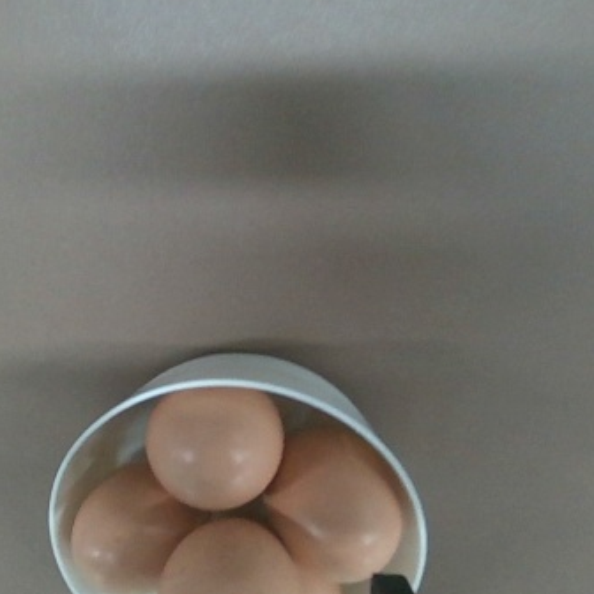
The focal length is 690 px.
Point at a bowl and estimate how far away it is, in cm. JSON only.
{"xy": [234, 365], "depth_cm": 22.0}
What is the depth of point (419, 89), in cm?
19.8
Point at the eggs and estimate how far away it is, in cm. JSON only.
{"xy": [216, 444], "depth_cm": 19.4}
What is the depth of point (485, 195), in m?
0.21
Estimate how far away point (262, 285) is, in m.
0.23
